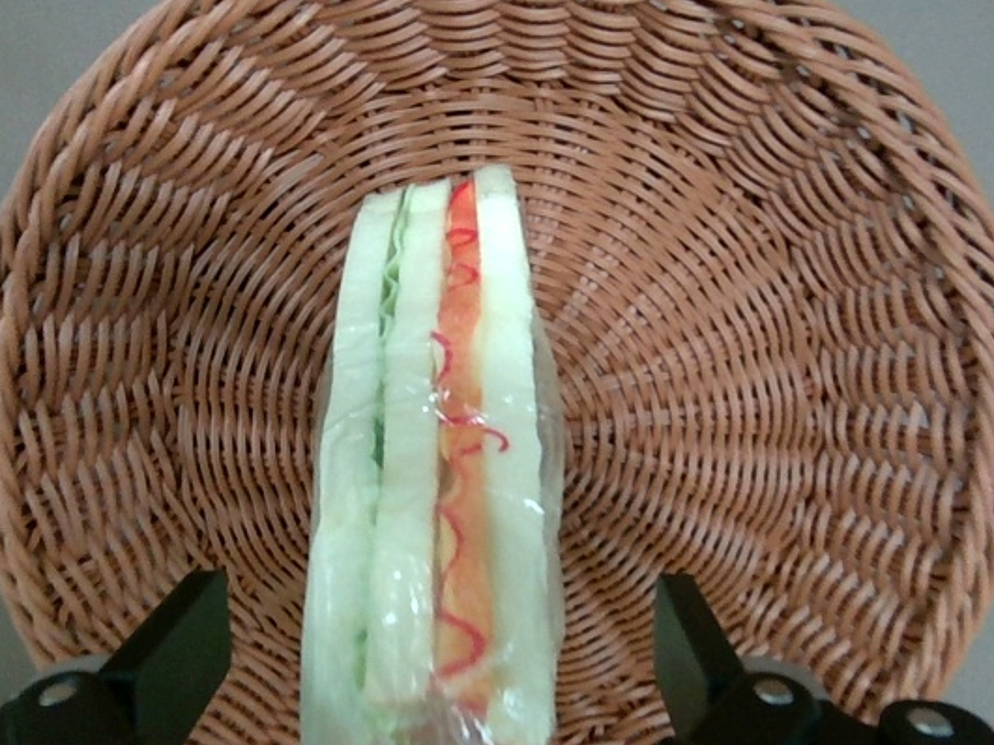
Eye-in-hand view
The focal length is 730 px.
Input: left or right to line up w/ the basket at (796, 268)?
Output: The basket at (796, 268)? right.
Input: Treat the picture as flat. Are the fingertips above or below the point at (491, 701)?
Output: The fingertips appear above the point at (491, 701) in the picture.
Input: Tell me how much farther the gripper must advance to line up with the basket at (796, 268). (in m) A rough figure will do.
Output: Still 0.08 m.
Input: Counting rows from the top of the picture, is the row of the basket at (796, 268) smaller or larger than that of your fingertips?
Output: The row number is smaller for the basket at (796, 268).
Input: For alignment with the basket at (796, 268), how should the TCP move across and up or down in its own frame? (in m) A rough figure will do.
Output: It's 0.11 m right and 0.07 m up in the gripper's frame.
